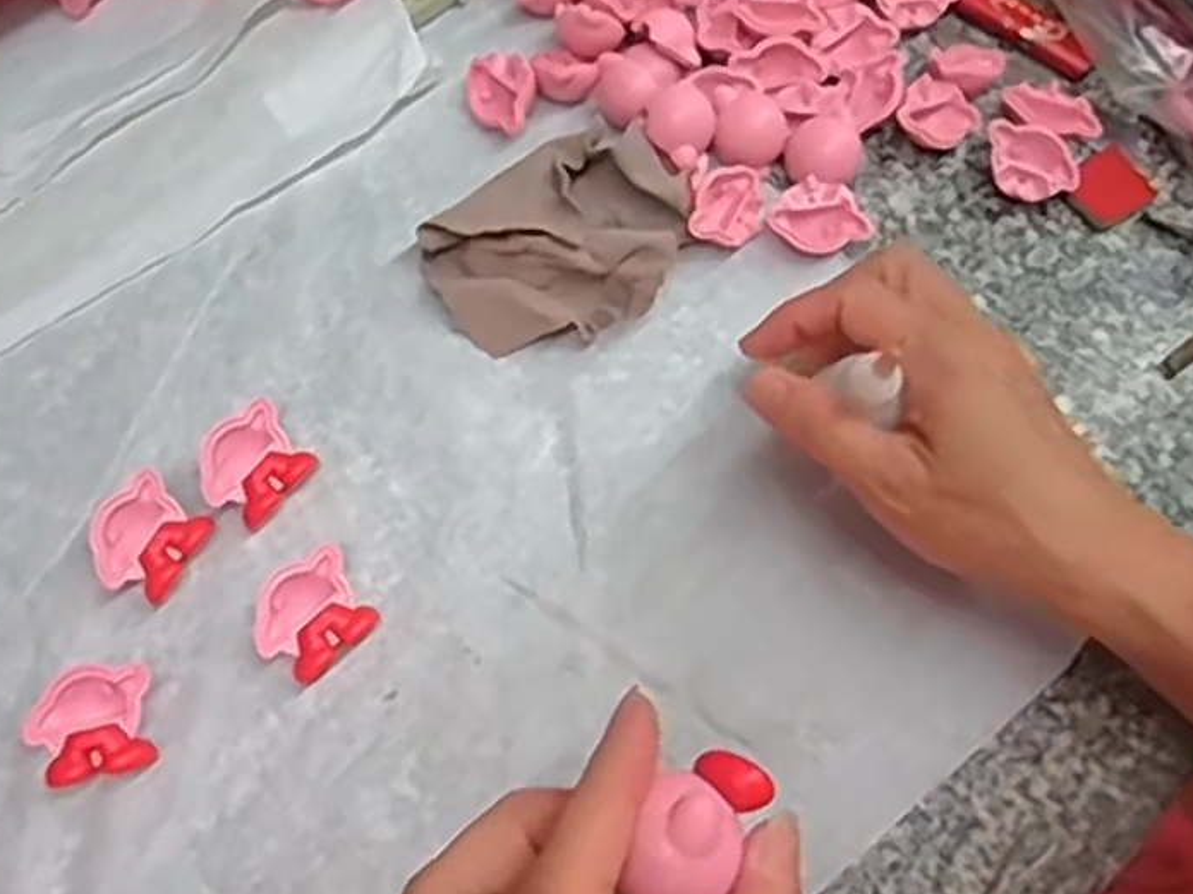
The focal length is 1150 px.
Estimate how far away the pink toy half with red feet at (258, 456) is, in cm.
38.9
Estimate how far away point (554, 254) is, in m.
0.410
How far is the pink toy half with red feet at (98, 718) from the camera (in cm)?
35.3
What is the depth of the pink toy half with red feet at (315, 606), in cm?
36.8
